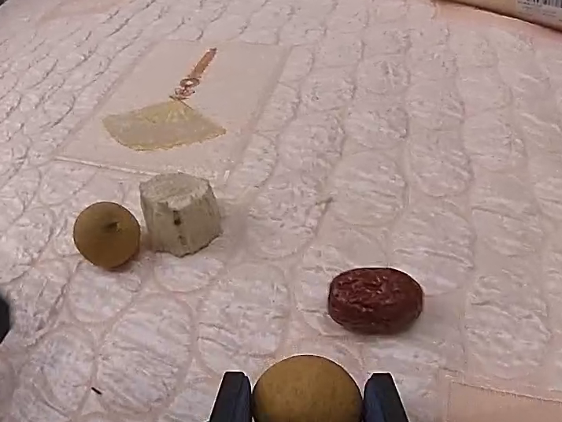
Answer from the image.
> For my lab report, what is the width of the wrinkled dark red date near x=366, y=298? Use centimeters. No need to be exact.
2 centimeters
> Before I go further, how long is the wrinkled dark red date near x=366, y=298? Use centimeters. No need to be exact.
3 centimeters
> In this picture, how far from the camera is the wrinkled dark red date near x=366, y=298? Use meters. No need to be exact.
0.14 meters
